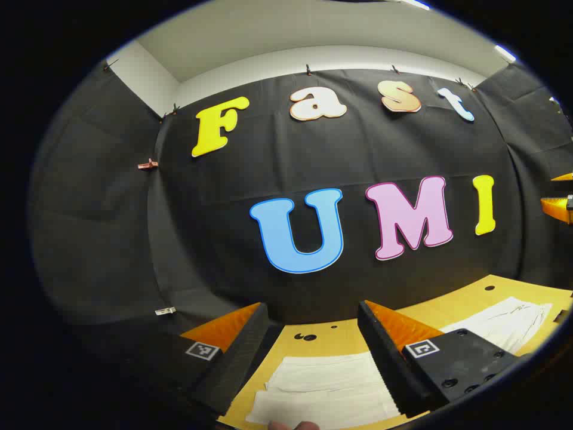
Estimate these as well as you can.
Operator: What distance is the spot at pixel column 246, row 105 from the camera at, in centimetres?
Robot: 78.6 cm.
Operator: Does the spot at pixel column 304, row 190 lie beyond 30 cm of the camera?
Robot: Yes.
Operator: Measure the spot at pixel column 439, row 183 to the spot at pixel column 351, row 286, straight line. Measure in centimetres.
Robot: 60.7 cm.
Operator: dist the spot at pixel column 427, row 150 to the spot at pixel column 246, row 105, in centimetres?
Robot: 87.9 cm.
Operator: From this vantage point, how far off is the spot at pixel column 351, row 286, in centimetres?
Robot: 65.2 cm.
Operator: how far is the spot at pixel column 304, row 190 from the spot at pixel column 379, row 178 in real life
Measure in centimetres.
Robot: 29.1 cm.
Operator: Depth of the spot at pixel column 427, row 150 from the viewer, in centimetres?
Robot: 62.1 cm.
